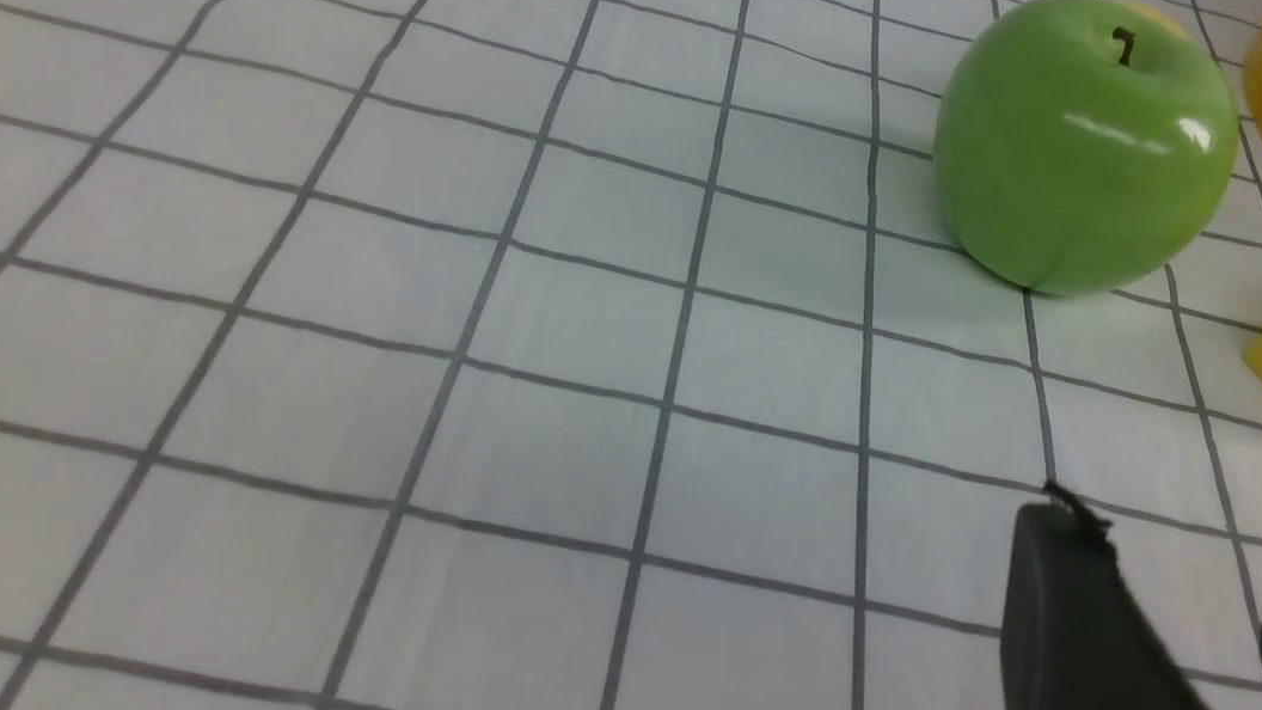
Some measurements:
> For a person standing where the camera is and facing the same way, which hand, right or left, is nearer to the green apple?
right
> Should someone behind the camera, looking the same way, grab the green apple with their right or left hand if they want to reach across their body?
left
